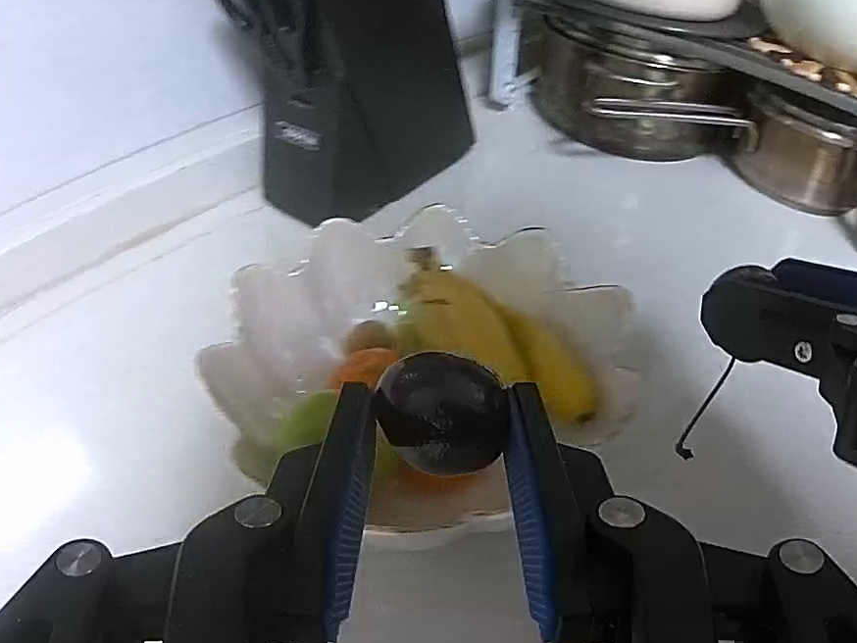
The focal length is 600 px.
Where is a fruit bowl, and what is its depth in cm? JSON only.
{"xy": [295, 314], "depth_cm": 30.5}
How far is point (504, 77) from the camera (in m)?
0.568
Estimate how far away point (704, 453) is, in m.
0.280
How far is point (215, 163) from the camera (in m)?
0.434
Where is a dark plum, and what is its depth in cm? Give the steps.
Pixel: (442, 411)
Edge pixels: (441, 352), (441, 474)
Size in the image = 474 − 352 = 122 px
True size ≈ 2.4 cm
Distance from the camera = focal length × true size / size in the image = 600 × 2.4 / 122 = 11.8 cm
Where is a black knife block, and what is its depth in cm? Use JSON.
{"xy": [377, 123], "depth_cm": 40.1}
